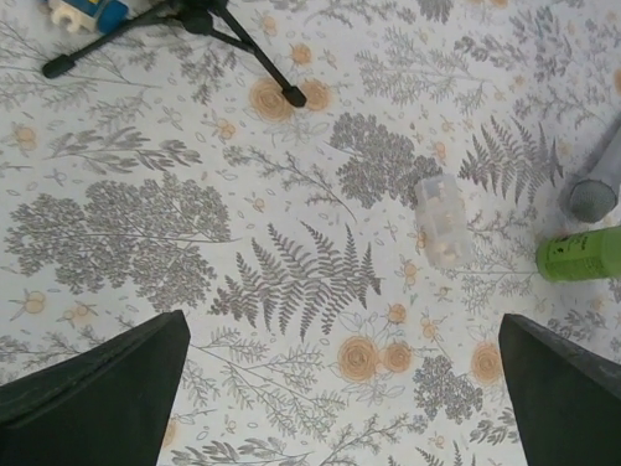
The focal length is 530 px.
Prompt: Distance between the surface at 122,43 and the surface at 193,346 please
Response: 24.1 cm

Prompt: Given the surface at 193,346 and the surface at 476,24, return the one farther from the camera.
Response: The surface at 476,24

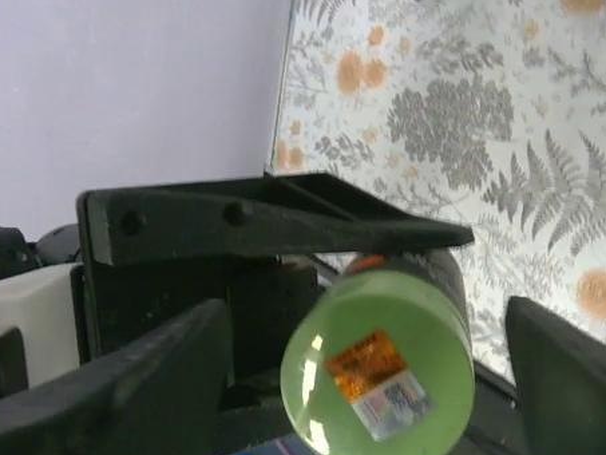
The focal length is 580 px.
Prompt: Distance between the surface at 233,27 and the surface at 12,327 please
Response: 66.8 cm

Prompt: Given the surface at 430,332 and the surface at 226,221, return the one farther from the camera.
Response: The surface at 226,221

